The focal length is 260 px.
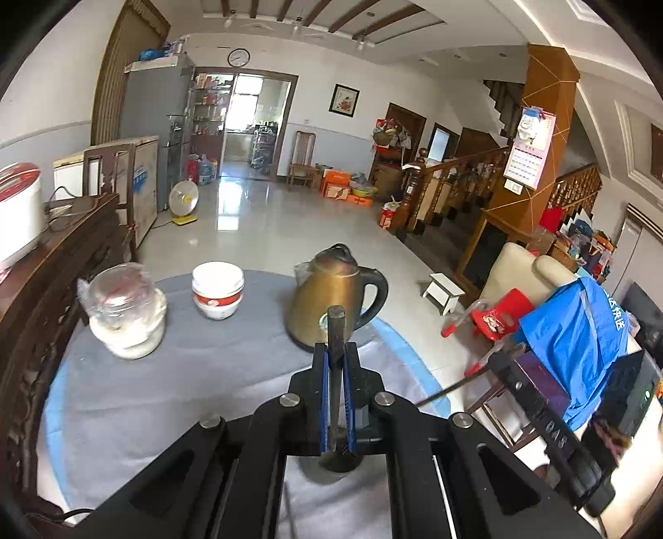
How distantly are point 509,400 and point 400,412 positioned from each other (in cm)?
169.5

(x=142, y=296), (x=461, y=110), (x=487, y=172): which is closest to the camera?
(x=142, y=296)

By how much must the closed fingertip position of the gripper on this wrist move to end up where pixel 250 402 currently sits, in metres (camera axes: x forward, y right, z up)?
(0.284, -0.146, -0.181)

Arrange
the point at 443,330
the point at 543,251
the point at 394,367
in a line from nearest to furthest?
1. the point at 394,367
2. the point at 443,330
3. the point at 543,251

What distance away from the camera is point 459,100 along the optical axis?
147.80 inches

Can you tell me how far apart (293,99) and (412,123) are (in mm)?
2466

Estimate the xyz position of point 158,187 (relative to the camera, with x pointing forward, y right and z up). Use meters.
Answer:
(2.087, -1.808, 1.024)

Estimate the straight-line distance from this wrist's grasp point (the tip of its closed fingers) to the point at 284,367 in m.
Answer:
0.41

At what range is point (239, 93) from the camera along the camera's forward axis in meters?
3.29

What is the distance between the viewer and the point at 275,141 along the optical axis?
3.94 metres

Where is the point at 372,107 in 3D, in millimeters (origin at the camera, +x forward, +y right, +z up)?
(3927, 790, 3356)

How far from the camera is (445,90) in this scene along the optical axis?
3.82m

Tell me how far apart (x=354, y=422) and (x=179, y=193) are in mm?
2571

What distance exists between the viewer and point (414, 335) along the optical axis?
65.20 inches

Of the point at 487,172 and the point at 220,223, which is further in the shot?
the point at 487,172

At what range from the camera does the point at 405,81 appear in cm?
366.9

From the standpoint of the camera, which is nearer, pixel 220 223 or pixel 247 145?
pixel 220 223

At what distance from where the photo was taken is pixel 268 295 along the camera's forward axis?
2.251ft

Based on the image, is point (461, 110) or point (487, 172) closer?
point (487, 172)

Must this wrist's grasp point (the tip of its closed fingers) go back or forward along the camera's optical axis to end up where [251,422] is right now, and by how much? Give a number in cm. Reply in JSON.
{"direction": "back", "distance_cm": 6.1}

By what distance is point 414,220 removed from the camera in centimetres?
311.8

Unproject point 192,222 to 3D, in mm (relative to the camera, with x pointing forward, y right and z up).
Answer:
(2314, -1437, 642)

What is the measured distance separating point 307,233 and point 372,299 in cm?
116.5

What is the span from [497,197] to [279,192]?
3.13 m

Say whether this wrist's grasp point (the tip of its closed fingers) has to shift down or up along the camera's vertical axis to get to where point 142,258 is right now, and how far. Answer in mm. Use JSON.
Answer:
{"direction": "up", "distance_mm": 242}

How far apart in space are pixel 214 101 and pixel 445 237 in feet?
13.58

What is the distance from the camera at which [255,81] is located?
318.9 centimetres
